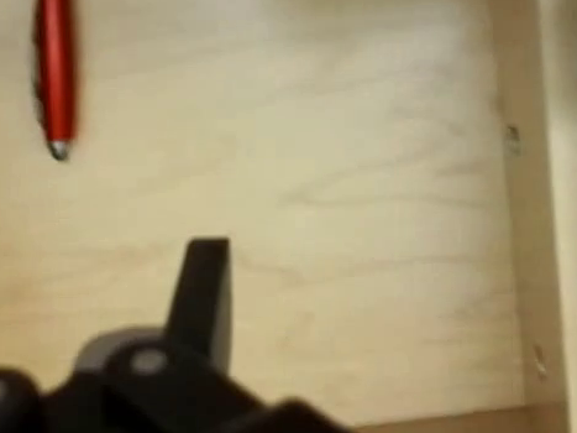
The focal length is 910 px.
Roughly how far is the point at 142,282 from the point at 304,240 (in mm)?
65

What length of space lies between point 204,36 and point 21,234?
10.5cm

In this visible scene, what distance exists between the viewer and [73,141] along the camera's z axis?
330mm

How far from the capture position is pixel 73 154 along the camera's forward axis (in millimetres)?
332

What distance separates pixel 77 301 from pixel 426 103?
15.4 centimetres

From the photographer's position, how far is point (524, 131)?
27.5cm

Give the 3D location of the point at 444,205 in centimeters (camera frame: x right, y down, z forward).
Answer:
(5.8, -0.4, 33.8)

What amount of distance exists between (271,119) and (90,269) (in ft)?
0.30

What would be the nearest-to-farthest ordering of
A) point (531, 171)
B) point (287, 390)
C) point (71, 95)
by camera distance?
point (531, 171) → point (71, 95) → point (287, 390)

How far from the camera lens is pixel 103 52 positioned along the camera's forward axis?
31.6 cm

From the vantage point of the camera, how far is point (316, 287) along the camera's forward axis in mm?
352

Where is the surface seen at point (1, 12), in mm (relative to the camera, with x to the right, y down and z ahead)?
(-99, -70, 311)

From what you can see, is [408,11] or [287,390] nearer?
[408,11]

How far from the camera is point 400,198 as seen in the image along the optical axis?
0.34 m

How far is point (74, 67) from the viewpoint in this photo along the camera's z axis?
12.51 inches

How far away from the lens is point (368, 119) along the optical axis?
324mm

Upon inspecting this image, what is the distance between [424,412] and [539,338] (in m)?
0.08

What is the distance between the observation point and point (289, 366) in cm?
36.6

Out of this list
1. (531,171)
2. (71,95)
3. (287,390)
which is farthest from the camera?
(287,390)

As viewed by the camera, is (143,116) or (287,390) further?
(287,390)

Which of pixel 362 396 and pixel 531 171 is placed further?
pixel 362 396

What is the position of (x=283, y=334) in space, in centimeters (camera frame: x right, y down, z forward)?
(-0.2, 4.6, 36.0)

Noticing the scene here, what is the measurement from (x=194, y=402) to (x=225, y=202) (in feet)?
0.76
